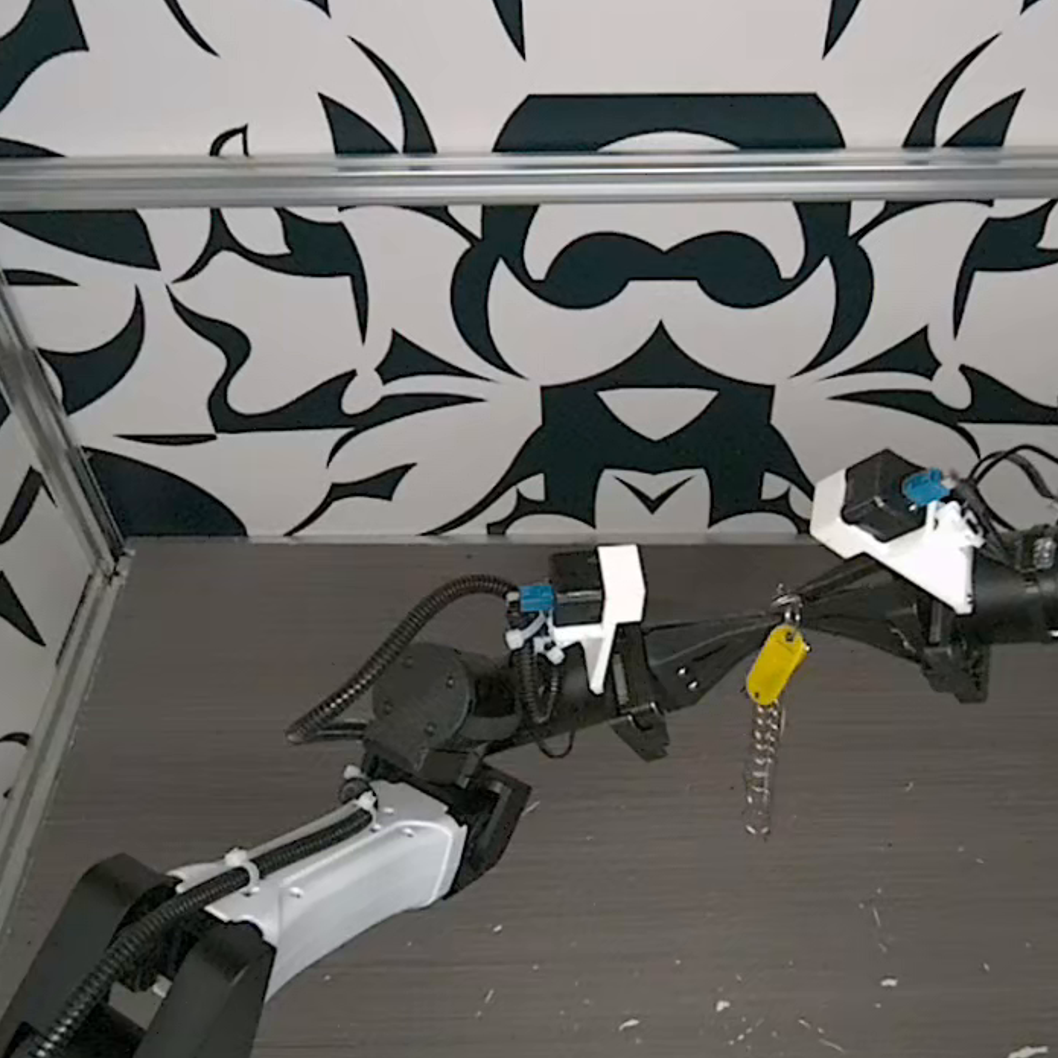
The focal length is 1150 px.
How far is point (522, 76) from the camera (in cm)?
90.0
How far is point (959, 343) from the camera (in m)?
1.103
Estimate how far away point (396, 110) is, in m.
0.920
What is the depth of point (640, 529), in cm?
125.7
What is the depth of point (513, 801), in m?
0.678
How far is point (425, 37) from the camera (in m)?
0.882
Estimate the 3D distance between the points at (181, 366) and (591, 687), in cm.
67.8
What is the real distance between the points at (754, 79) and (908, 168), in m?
0.151
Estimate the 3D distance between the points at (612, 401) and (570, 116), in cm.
28.6
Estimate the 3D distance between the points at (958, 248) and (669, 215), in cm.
26.0
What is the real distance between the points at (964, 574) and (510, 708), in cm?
24.0
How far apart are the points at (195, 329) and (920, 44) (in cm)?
67.2
